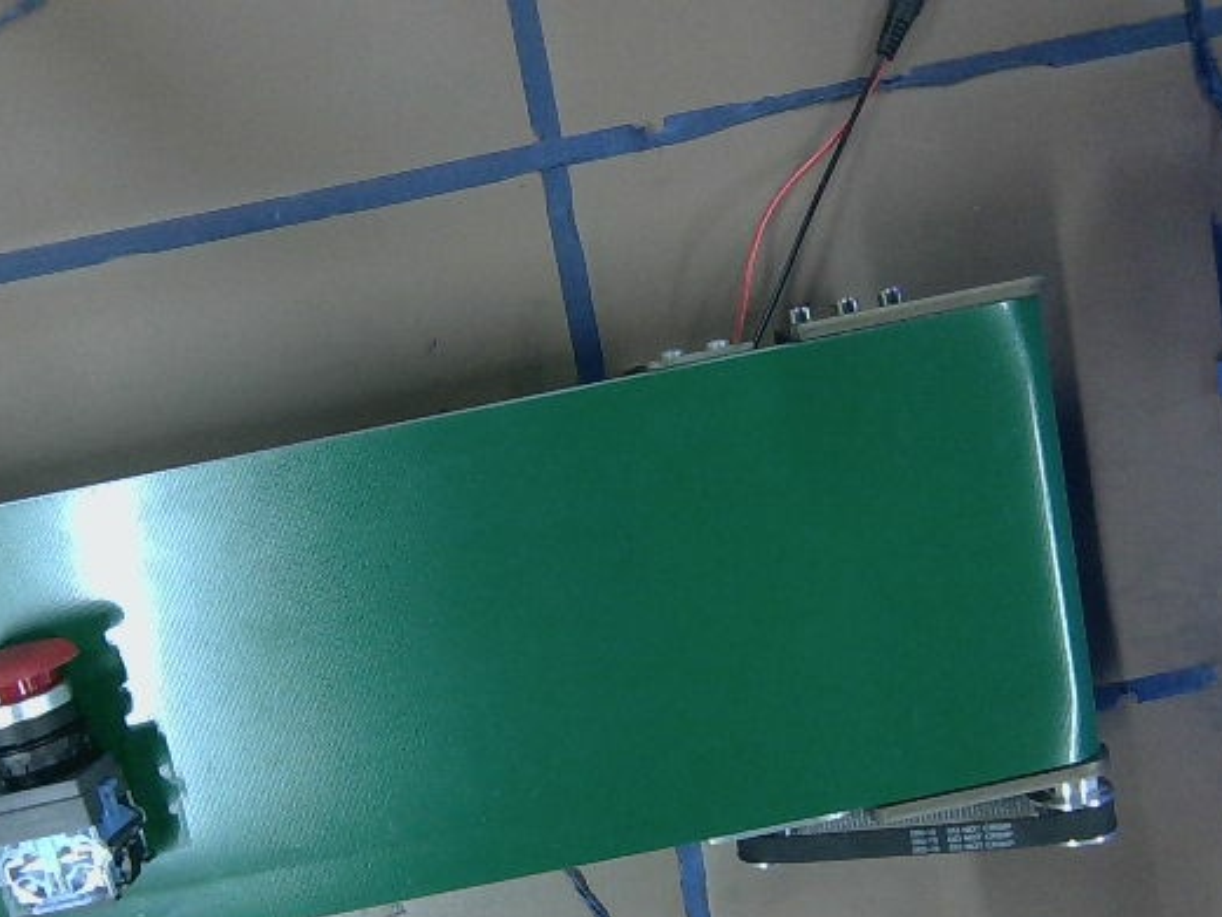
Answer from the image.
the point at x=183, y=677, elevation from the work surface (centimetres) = 7.0
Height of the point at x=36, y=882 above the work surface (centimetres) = 9.2
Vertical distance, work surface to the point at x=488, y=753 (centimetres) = 7.2
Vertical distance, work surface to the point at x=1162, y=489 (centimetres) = 0.0
